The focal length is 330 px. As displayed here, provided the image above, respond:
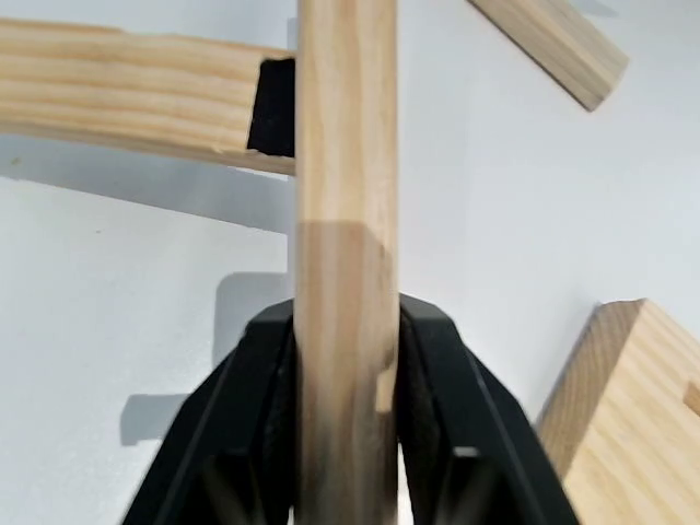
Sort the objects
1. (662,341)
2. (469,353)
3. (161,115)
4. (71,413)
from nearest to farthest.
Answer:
(469,353) < (161,115) < (71,413) < (662,341)

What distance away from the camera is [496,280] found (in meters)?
0.17

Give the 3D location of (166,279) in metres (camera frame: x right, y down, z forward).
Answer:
(-0.075, -0.001, 0.137)

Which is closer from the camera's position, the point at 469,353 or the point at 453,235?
the point at 469,353

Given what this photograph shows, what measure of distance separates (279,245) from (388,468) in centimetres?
10.7

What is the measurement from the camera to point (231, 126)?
96mm

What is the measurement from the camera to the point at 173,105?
0.314 ft

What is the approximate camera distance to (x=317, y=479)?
2.63 inches

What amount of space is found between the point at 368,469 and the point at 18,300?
5.66 inches

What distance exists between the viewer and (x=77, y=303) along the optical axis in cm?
12.8

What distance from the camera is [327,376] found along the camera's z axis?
0.221ft

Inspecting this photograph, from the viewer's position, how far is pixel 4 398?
0.11m

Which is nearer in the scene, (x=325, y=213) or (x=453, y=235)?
(x=325, y=213)

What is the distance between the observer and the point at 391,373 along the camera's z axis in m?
0.07

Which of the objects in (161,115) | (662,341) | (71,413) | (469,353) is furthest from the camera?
(662,341)

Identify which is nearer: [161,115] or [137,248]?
[161,115]

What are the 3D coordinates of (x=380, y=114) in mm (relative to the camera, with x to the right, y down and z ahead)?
(7, -39, 77)

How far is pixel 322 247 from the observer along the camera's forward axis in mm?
72

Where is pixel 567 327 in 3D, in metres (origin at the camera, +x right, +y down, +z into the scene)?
(0.109, 0.023, 0.166)

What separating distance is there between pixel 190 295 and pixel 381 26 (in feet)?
0.38

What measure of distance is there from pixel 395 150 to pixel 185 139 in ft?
0.20

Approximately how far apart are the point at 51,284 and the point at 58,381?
0.04 metres
